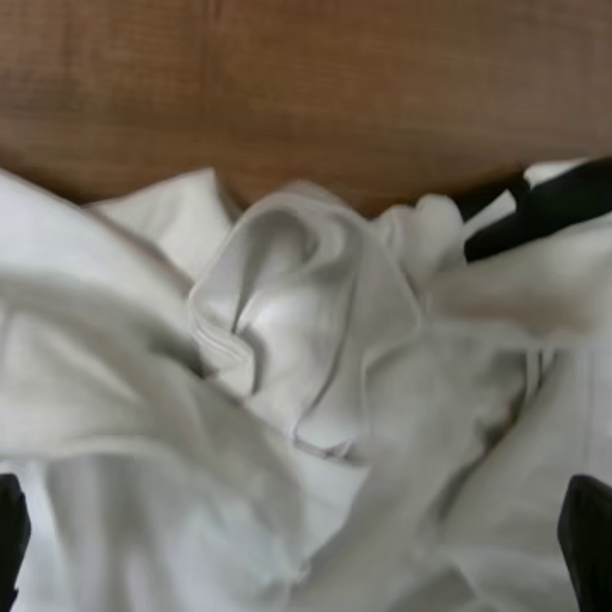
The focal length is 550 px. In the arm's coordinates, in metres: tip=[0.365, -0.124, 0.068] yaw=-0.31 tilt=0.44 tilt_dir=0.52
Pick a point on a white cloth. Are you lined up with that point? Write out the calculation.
White cloth: at (238, 381)
Spot straight below the gripper: (232, 405)
Gap right in the picture ≈ 0.002 m
Gap up in the picture ≈ 0.007 m
Picture right, in the arm's axes = (cos(yaw), sin(yaw)) = (cos(-0.31), sin(-0.31)) = (0.952, -0.305)
Picture up, in the arm's axes = (-sin(yaw), cos(yaw)) = (0.305, 0.952)
Move = gap right × picture right + gap up × picture up = 0.002 × (0.952, -0.305) + 0.007 × (0.305, 0.952) = (0.004, 0.006) m
Target = tip + move = (0.365, -0.124) + (0.004, 0.006) = (0.369, -0.118) m
Distance to move = √(0.004² + 0.006²) = 0.007 m
Lined up (within 0.02 m)? 0.007 < 0.02, so yes
